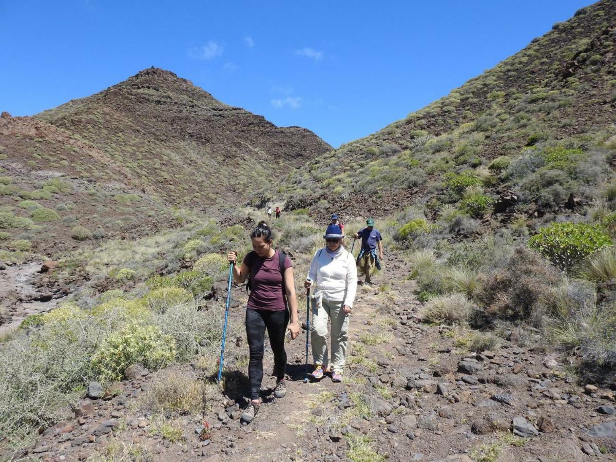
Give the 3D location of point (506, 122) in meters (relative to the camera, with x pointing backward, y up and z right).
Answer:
(-17.88, 6.00, 11.05)

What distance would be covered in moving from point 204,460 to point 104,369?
2.13 m

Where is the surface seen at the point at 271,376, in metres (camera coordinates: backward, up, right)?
(-4.21, -1.90, -0.48)

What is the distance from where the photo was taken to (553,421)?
9.25ft

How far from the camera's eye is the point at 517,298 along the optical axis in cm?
510

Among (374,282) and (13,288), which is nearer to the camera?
(374,282)

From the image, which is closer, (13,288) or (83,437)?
(83,437)

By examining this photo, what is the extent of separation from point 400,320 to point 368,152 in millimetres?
20325

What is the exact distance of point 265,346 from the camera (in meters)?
5.04

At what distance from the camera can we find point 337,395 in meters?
3.64

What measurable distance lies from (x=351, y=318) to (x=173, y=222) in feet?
79.7

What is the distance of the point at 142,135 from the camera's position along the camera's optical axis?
141ft

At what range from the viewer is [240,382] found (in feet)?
13.0

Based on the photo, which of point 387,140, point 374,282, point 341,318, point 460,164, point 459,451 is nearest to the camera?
point 459,451

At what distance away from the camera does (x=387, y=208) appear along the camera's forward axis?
50.2ft

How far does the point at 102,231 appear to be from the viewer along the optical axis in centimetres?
2120

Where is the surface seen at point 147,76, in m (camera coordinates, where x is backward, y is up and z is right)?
(-61.41, 29.54, -30.62)

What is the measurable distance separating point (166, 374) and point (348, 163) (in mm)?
22031

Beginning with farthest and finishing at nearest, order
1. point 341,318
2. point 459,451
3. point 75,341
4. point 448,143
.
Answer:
point 448,143 > point 75,341 > point 341,318 > point 459,451

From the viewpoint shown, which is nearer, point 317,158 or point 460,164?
point 460,164

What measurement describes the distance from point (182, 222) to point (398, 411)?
87.5 feet

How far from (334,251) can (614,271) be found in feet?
14.8

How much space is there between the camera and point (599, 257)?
5.32m
